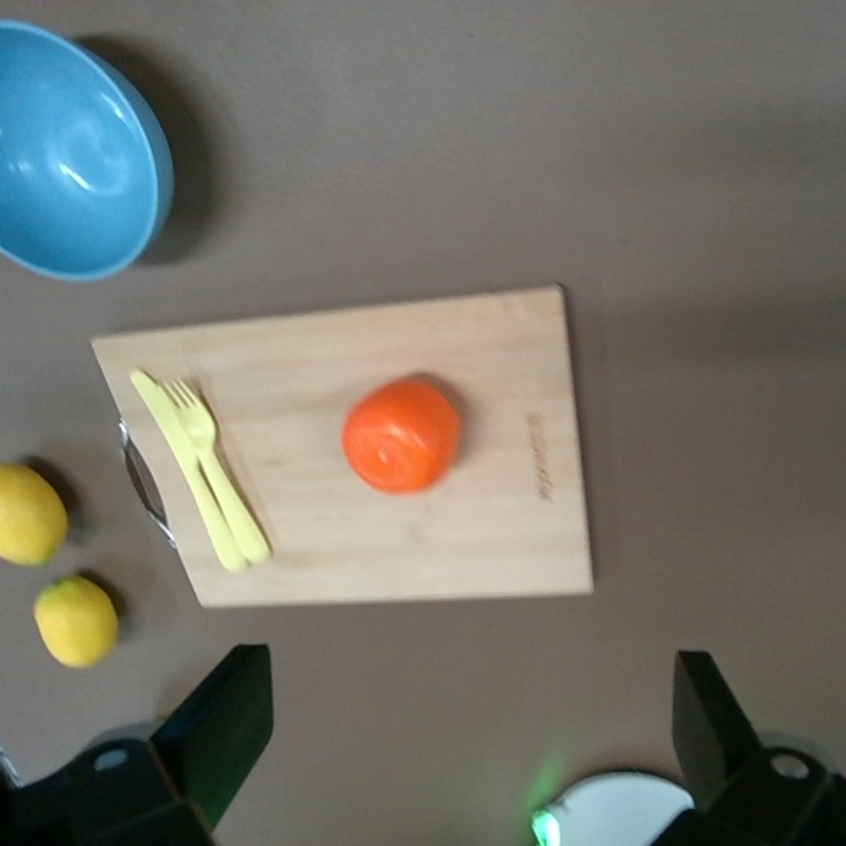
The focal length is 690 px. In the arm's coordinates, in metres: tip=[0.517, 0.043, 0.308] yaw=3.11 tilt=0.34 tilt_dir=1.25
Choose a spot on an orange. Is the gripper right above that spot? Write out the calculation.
Orange: pixel (404, 436)
Going straight down, the gripper lands at: (546, 335)
Gap right in the picture ≈ -0.083 m
Gap up in the picture ≈ -0.048 m
Picture right, in the arm's axes = (cos(yaw), sin(yaw)) = (cos(3.11), sin(3.11)) = (-1.000, 0.032)
Picture up, in the arm's axes = (-sin(yaw), cos(yaw)) = (-0.032, -1.000)
Move = gap right · picture right + gap up · picture up = -0.083 · (-1.000, 0.032) + (-0.048) · (-0.032, -1.000) = (0.085, 0.045) m
Target = tip + move = (0.517, 0.043) + (0.085, 0.045) = (0.602, 0.088) m
Distance to move = √(0.085² + 0.045²) = 0.096 m
Lined up (within 0.02 m)? 0.096 ≥ 0.02, so no
